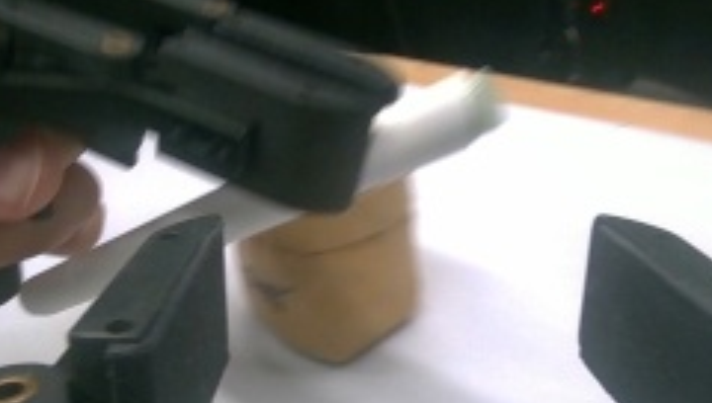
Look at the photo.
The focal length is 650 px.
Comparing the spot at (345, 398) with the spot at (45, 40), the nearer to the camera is the spot at (45, 40).
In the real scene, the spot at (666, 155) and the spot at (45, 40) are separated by 382mm, point to point.
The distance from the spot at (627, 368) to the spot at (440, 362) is 181mm.
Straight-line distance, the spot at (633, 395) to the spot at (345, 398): 179mm.
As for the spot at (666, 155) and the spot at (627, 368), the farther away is the spot at (666, 155).
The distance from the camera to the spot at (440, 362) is 265mm.
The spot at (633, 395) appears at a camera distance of 88mm.
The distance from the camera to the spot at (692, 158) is 395mm.
